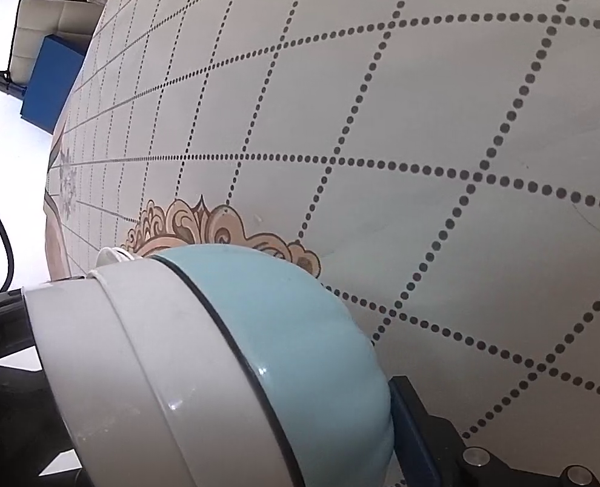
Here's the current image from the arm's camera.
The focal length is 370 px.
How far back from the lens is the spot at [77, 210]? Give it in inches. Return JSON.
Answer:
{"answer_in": 18.8}
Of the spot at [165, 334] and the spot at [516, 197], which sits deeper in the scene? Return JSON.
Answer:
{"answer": "spot at [516, 197]"}
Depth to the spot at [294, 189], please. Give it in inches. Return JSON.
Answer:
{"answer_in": 6.4}
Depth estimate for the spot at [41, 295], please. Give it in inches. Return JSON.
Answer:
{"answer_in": 2.7}
